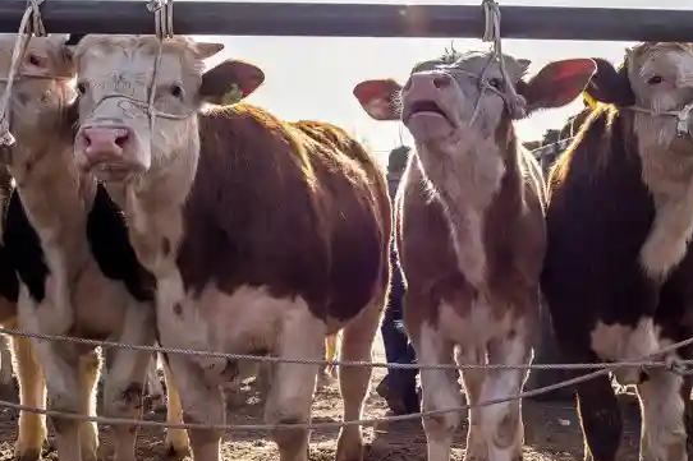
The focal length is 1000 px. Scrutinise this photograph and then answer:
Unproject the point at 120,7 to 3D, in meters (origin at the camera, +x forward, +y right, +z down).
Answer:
(3.97, -0.88, -0.87)

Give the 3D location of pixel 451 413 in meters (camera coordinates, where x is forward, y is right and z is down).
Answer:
(4.75, 0.51, 0.88)

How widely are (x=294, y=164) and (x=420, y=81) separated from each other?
110 cm

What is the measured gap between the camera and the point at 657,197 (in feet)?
15.2

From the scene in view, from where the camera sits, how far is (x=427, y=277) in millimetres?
4899

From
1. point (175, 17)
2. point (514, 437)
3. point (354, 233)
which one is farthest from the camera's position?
point (354, 233)

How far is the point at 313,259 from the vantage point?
190 inches

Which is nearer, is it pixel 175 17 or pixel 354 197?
pixel 175 17

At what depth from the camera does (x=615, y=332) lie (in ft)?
15.3

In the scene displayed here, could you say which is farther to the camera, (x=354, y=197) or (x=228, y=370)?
(x=354, y=197)

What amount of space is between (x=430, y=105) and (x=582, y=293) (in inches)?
48.4

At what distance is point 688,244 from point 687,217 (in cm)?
21

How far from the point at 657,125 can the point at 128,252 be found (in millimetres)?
2669

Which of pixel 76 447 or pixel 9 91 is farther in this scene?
pixel 76 447

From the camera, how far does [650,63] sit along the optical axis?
450 centimetres

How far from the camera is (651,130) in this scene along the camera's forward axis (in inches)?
178

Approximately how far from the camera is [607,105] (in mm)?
4955

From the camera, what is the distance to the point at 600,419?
4.63 m

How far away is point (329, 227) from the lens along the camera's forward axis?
513cm

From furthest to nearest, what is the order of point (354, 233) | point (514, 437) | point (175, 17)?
point (354, 233)
point (514, 437)
point (175, 17)

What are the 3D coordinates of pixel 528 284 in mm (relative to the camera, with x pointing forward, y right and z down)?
(4809, 886, 261)

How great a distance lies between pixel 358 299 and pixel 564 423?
310 centimetres

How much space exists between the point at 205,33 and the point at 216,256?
115 centimetres
